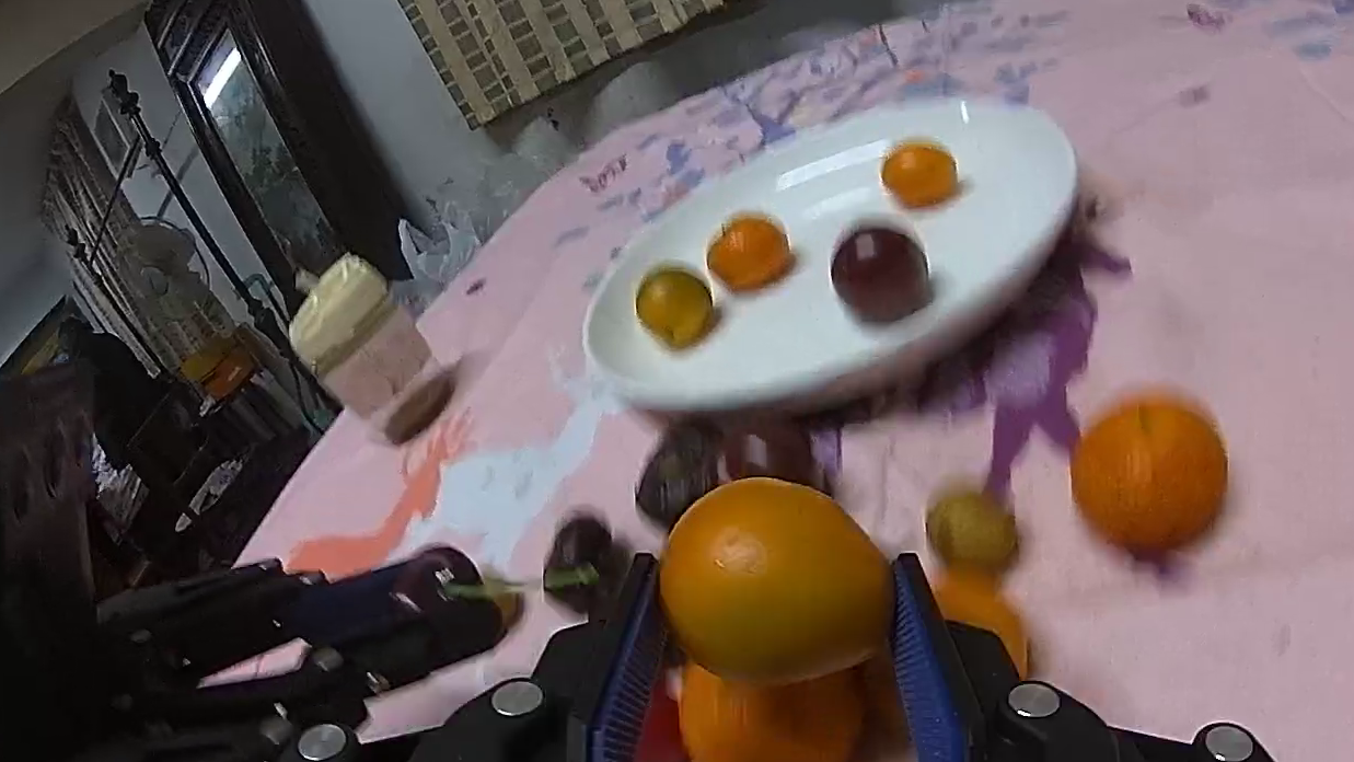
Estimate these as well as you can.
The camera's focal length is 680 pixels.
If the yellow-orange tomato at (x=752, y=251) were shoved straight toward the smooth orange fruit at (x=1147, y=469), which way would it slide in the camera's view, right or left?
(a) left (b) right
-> b
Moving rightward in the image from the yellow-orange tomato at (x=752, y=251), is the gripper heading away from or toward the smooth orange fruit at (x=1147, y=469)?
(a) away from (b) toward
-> b
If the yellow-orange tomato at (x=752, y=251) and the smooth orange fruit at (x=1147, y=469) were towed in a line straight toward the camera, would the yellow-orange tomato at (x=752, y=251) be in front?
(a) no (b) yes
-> a
